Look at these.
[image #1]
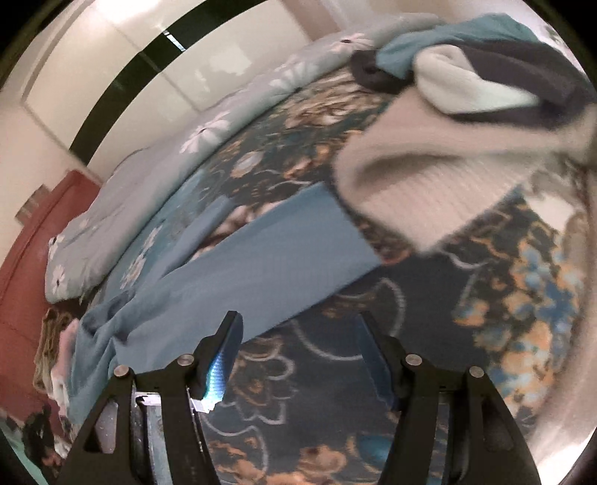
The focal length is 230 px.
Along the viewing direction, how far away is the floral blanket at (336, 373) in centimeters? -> About 12.3 centimeters
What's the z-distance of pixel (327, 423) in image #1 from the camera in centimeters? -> About 10.9 centimeters
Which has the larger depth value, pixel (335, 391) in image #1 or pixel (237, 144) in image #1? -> Pixel (237, 144) in image #1
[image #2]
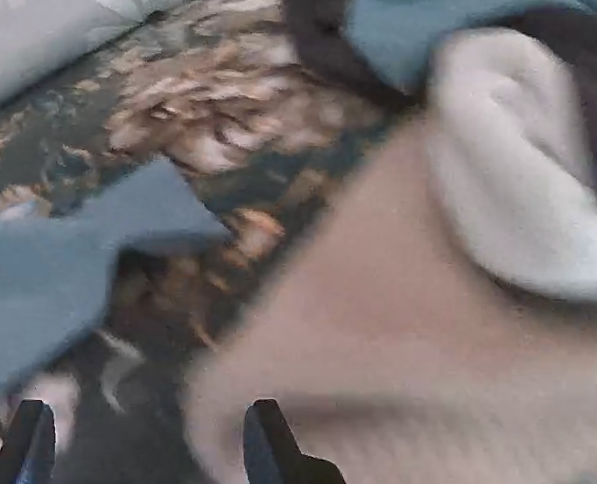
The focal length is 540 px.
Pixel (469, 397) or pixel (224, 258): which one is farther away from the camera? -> Pixel (224, 258)
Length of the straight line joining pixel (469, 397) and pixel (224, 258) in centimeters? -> About 14.5 centimeters
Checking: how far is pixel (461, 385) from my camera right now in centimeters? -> About 16.0 centimeters
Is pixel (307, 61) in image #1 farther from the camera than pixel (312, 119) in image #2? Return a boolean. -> True
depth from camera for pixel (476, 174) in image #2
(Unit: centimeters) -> About 17.8 centimeters
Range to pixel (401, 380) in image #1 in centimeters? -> About 6.7 centimeters
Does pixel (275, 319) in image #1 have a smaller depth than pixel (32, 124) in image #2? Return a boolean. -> True
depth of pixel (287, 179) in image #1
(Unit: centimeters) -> About 25.7 centimeters
